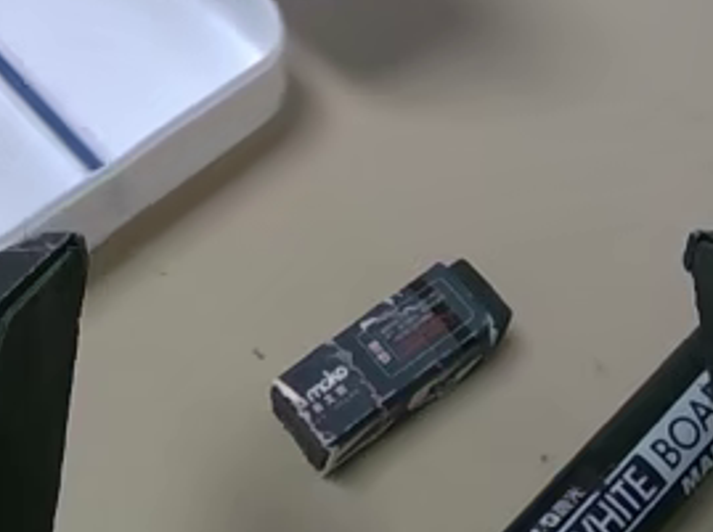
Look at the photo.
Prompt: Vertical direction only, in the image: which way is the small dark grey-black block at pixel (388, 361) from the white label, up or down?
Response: up

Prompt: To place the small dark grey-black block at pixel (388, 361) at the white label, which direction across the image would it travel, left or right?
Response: right

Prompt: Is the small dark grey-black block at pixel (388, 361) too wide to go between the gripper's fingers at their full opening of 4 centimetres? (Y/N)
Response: N

